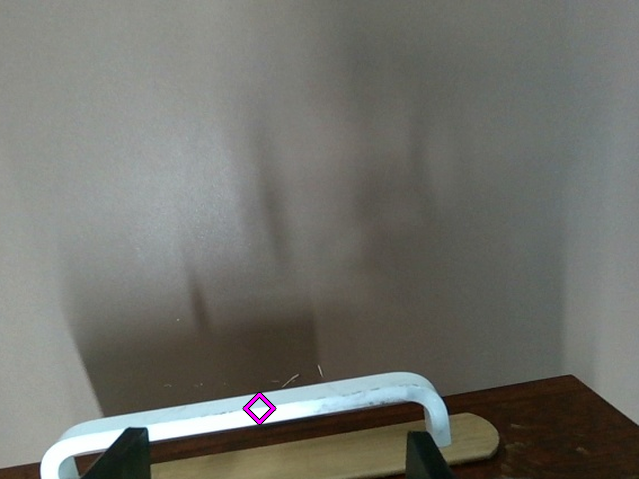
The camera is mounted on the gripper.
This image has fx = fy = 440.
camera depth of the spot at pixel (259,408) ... 17cm
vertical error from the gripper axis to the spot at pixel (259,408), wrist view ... up by 1cm
